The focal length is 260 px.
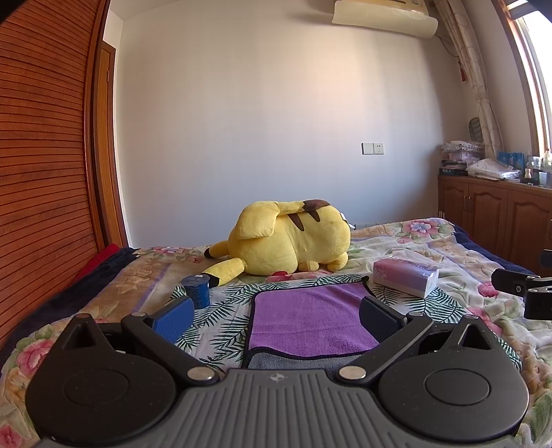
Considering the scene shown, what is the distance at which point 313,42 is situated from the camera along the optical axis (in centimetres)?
146.5

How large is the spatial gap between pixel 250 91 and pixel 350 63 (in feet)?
2.516

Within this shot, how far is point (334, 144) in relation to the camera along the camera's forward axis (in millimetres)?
1671

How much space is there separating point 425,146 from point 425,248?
125.7 centimetres

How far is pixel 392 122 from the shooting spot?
64.06 inches

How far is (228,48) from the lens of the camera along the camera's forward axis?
57.53 inches

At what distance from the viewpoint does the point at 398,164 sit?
1.706 m

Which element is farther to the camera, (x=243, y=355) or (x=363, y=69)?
(x=363, y=69)

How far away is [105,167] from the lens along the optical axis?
1482mm

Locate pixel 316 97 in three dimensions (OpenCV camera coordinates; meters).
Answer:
(0.266, -0.985, 1.585)

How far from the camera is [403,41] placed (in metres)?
1.430

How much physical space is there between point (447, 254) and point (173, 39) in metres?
2.209

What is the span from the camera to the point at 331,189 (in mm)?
1753

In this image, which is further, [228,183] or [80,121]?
[228,183]

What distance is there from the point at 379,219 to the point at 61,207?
1889 millimetres

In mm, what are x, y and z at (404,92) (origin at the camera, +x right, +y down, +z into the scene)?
(965, -1121, 1558)

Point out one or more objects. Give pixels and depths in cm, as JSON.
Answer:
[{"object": "leaf-print cloth", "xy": [221, 320], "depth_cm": 50.7}, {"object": "yellow plush toy", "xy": [289, 239], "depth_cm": 76.4}, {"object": "bed", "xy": [458, 255], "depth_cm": 74.0}]

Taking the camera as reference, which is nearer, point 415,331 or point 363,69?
point 415,331
